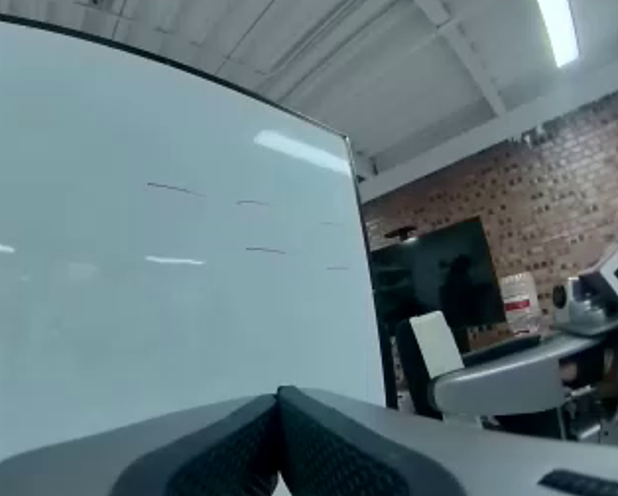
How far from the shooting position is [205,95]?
549 millimetres

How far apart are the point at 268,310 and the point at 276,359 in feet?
0.290

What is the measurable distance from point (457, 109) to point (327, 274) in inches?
93.71

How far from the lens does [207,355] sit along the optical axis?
0.415 meters

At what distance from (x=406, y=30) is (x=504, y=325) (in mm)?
2091

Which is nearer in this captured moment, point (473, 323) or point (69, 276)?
point (69, 276)

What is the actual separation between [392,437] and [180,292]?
15.88 inches

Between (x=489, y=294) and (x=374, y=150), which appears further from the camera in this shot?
(x=374, y=150)

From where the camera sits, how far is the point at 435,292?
76.02 inches

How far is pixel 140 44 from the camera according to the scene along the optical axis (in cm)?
133.9

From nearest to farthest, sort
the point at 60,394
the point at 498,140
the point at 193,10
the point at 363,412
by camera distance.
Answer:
the point at 363,412 → the point at 60,394 → the point at 193,10 → the point at 498,140

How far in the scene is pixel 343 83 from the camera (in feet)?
6.388

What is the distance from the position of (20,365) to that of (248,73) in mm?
1977

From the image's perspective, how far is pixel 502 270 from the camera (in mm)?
2188

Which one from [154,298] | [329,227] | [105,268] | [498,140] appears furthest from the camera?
[498,140]

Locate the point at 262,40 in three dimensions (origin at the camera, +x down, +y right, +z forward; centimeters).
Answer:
(-121.4, -24.2, 151.4)

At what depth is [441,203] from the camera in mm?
2594

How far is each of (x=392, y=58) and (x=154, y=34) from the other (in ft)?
4.783

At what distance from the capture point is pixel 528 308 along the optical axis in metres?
1.780

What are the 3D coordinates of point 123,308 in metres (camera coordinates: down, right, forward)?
(0.082, -0.249, 0.349)

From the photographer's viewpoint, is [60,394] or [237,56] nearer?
[60,394]

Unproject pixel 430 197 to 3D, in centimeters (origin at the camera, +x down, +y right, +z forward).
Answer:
(-46.2, 112.0, 267.0)

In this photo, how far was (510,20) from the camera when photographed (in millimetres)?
1415
